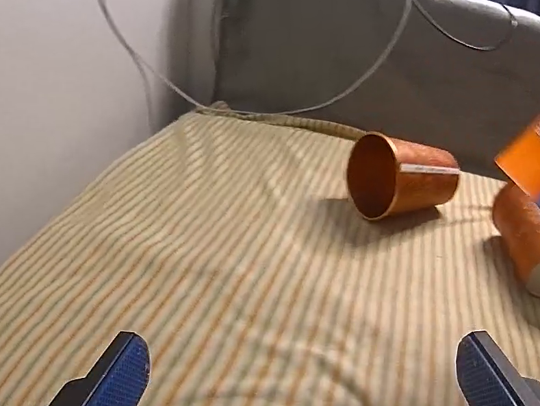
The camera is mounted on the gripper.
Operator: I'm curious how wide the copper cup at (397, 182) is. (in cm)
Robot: The copper cup at (397, 182): about 6.1 centimeters.
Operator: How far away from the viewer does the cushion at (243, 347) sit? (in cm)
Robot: I'd say 22.2 centimeters.
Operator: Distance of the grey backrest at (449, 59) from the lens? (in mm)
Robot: The grey backrest at (449, 59) sits about 451 millimeters away.
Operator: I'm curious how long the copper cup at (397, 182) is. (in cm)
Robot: Best guess, 9.7 centimeters.
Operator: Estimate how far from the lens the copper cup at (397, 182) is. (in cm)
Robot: I'd estimate 30.7 centimeters.
